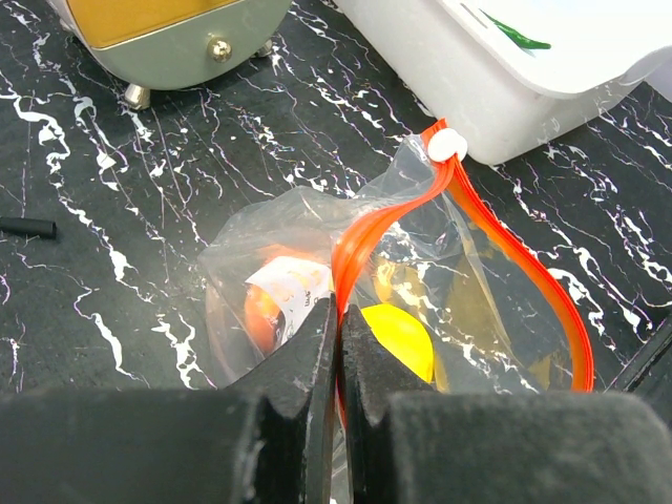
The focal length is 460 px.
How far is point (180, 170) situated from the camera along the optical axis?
0.434 meters

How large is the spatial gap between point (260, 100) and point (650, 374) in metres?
0.478

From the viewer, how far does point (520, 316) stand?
422 millimetres

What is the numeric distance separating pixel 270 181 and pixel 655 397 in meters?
0.417

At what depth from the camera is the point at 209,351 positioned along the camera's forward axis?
360mm

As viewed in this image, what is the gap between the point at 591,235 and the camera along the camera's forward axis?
1.592 ft

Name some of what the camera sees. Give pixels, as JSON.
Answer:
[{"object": "white slider", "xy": [446, 145]}]

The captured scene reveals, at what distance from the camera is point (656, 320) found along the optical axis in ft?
1.472

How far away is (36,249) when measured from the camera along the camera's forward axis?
37.4 cm

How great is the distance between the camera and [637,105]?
2.003 feet

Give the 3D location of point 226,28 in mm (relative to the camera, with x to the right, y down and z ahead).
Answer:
(-104, -212, 433)

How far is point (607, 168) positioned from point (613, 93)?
94mm

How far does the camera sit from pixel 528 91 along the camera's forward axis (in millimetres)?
385

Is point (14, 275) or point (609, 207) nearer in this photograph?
point (14, 275)

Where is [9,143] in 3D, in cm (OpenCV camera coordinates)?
(-29.7, -9.9, 41.6)

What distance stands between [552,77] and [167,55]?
0.332 meters

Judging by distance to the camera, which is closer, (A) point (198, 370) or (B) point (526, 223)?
(A) point (198, 370)
